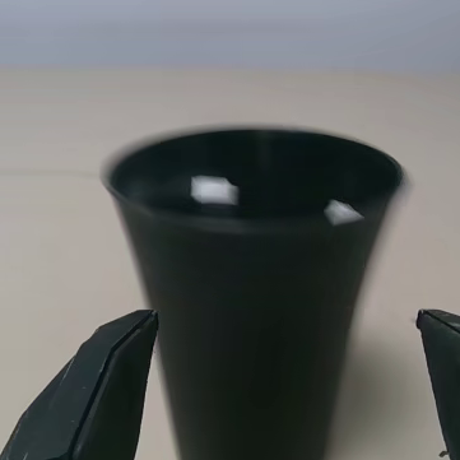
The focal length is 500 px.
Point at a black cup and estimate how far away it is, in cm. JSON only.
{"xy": [251, 250], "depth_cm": 11.4}
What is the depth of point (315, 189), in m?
0.171
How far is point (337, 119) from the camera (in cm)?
63.3
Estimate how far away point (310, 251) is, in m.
0.118
